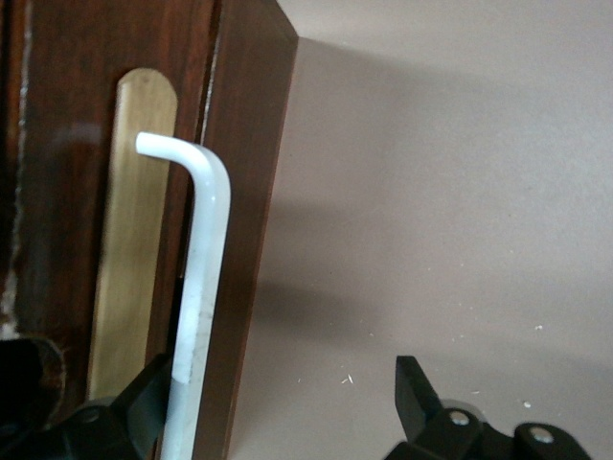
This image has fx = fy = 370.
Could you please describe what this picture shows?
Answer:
A dark brown wooden piece with a pale wooden strip and a bent white bar stands against a plain, light greyish surface, with black gripper fingers at the bottom edge.
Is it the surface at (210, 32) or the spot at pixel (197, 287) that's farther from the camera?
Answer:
the surface at (210, 32)
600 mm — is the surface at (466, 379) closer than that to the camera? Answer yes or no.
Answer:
yes
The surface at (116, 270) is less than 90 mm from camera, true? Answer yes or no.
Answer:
no
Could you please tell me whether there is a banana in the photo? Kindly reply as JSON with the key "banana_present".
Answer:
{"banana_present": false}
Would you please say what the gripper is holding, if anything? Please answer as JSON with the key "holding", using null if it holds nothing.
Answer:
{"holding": null}
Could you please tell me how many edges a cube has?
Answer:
Twelve edges
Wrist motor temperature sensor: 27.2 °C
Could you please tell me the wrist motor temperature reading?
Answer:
The wrist motor temperature is 27.2 °C.
